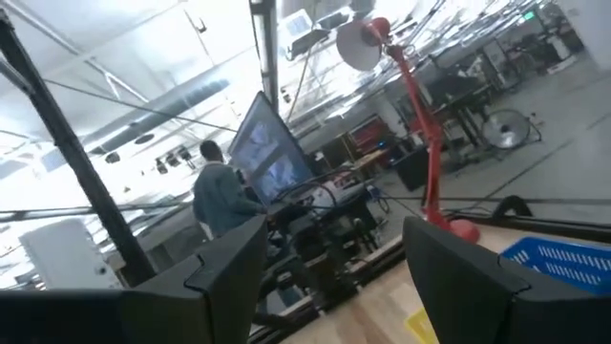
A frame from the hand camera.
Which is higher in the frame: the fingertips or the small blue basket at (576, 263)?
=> the fingertips
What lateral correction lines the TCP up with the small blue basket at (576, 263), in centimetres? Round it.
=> right 33
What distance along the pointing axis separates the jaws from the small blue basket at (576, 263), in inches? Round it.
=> 9
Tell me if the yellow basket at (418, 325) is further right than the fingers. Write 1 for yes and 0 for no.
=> 1
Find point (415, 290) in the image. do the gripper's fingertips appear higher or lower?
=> higher
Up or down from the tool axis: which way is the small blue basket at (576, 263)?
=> down
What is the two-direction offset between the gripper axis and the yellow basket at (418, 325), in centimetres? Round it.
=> right 14 and down 29
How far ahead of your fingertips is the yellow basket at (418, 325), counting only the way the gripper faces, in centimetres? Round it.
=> 23
